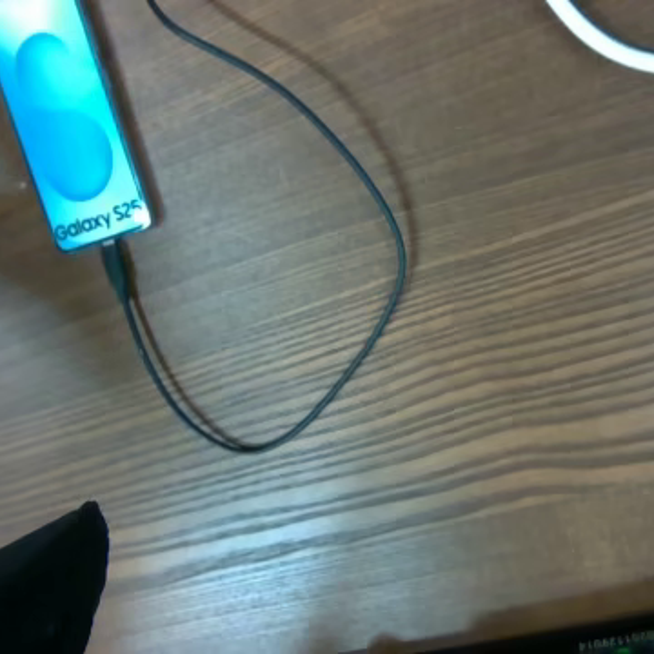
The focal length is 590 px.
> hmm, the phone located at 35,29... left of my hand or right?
left
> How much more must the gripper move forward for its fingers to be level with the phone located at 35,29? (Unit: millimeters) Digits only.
296
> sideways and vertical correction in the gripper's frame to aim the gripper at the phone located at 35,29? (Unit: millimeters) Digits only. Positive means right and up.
[-203, 86]
